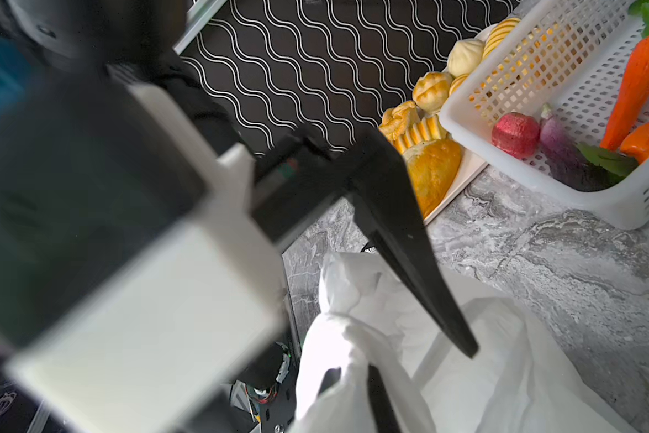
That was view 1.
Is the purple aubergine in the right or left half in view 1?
right
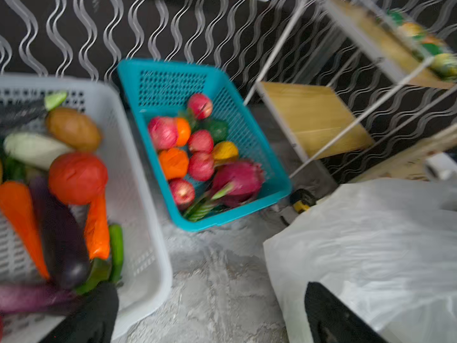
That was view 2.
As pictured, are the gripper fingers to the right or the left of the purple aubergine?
right
